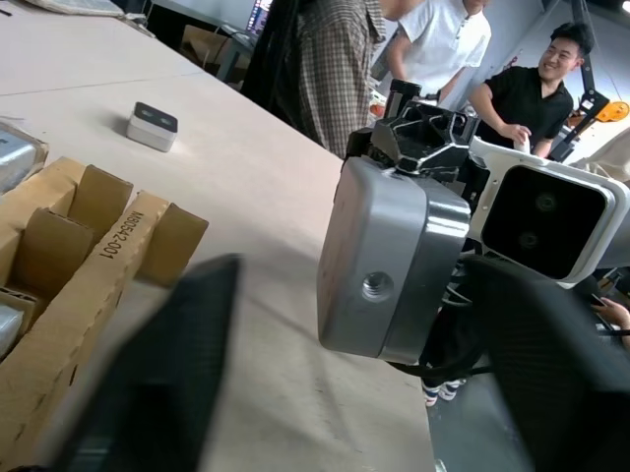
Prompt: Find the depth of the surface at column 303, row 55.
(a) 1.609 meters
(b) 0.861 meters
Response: b

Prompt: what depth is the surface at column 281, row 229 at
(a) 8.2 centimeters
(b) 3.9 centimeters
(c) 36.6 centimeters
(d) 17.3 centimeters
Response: c

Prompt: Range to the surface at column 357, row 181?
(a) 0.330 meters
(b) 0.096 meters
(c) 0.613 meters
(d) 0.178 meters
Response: b

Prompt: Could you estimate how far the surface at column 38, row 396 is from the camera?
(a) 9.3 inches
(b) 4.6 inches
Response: b

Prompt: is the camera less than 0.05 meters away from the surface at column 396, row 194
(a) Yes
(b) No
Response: b

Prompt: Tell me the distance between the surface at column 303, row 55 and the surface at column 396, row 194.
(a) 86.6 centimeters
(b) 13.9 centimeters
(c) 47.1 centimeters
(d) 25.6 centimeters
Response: a

